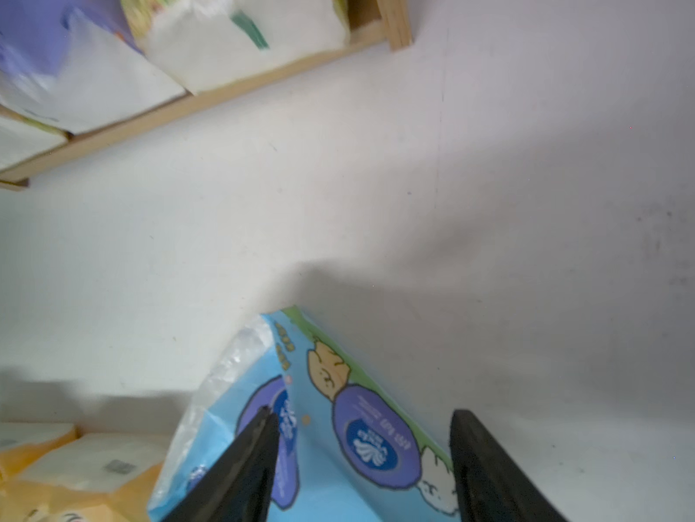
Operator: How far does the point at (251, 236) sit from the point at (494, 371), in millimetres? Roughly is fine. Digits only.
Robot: 143
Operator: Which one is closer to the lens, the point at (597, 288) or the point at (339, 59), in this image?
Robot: point at (597, 288)
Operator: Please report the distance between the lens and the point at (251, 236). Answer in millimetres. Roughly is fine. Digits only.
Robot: 172
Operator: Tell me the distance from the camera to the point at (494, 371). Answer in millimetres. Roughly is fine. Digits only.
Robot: 133
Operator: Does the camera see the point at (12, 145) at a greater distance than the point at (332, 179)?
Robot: Yep
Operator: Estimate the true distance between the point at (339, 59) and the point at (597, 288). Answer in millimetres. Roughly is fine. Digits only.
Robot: 162
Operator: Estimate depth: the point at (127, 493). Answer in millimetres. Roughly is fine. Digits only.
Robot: 148
